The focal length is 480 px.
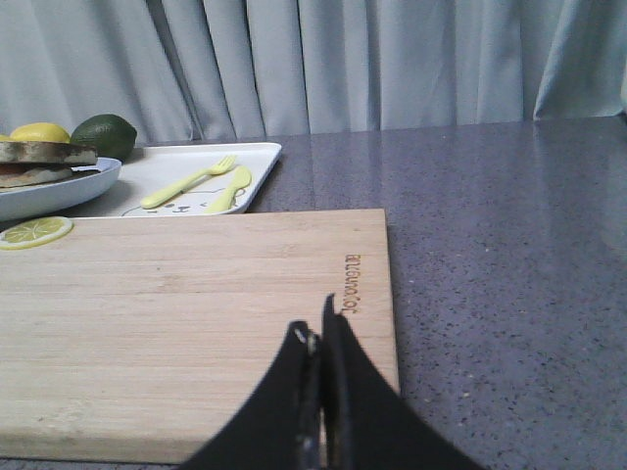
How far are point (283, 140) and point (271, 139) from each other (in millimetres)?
26

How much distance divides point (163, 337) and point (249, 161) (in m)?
0.386

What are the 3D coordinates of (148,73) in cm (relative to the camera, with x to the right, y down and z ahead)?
(-25.3, -23.3, 75.6)

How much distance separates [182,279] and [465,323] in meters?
0.179

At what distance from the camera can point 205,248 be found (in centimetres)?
36.0

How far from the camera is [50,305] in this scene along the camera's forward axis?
0.301 m

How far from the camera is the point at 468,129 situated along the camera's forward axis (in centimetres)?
71.3

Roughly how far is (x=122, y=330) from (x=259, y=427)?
0.224 meters

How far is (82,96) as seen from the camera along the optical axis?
781 mm

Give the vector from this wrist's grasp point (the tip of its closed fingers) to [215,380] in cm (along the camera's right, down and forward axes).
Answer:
(-4.8, 4.1, 11.0)

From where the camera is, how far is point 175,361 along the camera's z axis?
0.793 feet

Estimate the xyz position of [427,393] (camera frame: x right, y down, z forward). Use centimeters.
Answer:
(5.5, 8.0, 22.9)

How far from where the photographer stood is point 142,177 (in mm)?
595

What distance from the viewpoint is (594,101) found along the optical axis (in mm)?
709

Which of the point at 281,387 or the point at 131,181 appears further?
the point at 131,181

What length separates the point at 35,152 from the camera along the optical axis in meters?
0.455

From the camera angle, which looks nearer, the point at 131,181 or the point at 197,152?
the point at 131,181

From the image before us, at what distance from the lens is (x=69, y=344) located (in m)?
0.263

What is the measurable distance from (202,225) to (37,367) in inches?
6.93

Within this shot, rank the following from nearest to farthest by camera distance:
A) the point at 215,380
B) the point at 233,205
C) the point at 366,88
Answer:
the point at 215,380
the point at 233,205
the point at 366,88

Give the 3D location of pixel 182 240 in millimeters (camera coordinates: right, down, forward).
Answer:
(-100, 13, 377)

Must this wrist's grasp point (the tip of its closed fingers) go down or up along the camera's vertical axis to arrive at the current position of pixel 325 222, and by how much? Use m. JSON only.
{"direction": "up", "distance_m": 0.033}

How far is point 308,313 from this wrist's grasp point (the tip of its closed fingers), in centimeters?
15.3

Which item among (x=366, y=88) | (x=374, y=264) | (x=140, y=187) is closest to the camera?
(x=374, y=264)

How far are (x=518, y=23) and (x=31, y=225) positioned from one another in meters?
0.647

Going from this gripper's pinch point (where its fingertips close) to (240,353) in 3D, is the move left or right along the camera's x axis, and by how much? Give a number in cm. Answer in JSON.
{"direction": "left", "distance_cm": 3.8}

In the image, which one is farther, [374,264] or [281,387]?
[374,264]
